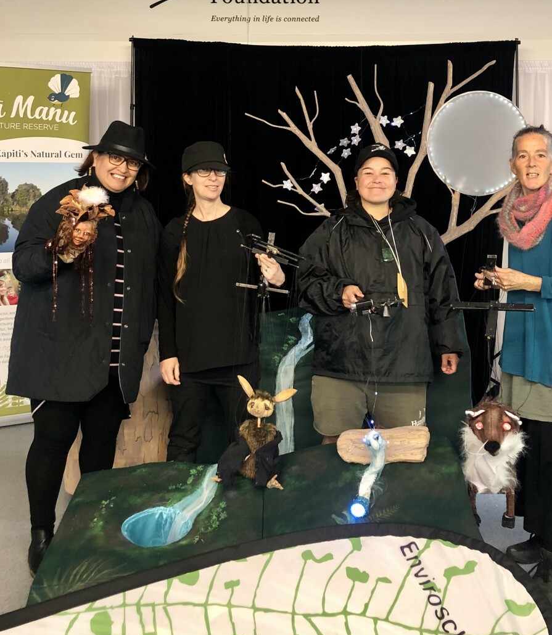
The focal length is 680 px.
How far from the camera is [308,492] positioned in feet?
6.38

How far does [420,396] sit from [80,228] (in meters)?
1.16

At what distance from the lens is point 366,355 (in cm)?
210

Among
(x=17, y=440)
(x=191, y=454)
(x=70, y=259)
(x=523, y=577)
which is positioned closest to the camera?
(x=523, y=577)

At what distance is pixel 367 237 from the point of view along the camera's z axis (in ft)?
7.00

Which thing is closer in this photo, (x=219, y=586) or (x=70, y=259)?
(x=219, y=586)

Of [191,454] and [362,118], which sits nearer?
[191,454]

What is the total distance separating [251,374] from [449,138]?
1.11 meters

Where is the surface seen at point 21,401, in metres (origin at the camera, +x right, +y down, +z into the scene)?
(-1.56, 0.51, 4.17)

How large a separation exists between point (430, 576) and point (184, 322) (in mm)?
1098

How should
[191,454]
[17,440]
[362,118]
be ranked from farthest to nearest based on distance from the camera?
[362,118], [17,440], [191,454]

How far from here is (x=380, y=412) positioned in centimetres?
221

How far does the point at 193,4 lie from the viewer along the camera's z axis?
466 centimetres

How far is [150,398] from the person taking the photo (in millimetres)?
2643

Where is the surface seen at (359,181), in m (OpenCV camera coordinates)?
(0.26, -0.42, 2.15)

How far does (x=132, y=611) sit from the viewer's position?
1591mm

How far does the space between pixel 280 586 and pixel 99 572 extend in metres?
0.46

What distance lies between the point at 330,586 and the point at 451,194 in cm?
335

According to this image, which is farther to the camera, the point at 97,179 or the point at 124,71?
the point at 124,71

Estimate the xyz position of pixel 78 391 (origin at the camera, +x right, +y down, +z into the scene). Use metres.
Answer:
(-0.59, 0.22, 2.05)

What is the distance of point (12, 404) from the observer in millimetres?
4137

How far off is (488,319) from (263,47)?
10.2 feet

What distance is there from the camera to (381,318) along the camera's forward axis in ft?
6.86
